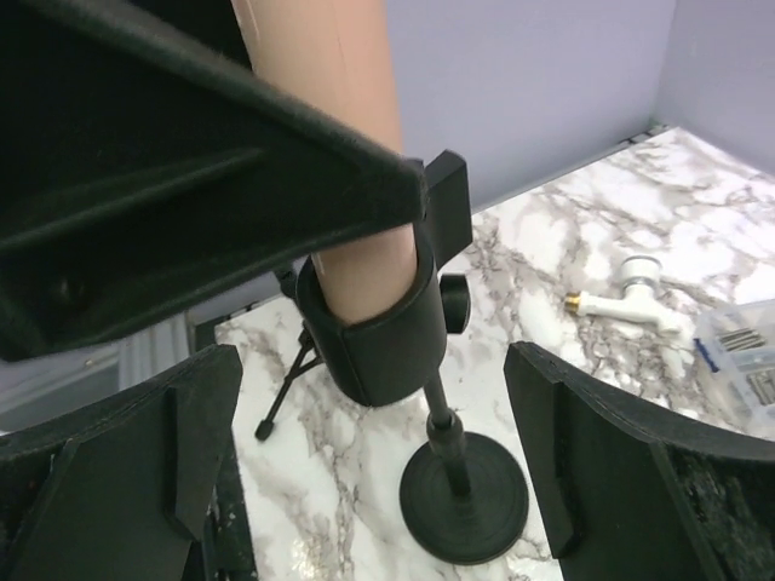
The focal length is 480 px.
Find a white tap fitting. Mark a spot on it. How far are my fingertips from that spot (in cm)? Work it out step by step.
Where the fingertips would meet: pixel (371, 356), depth ≈ 14.9 cm
White tap fitting: pixel (638, 271), depth ≈ 48.7 cm
Forward = object depth − fingertip depth = 48.7 − 14.9 = 33.8 cm
Right of the fingertips ≈ 26.2 cm
Down from the fingertips ≈ -4.2 cm
Total distance = √(forward² + right² + down²) = √(33.8² + 26.2² + (-4.2)²) = 43.0 cm
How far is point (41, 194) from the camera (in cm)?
8.3
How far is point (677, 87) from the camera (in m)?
0.665
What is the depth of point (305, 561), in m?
0.403
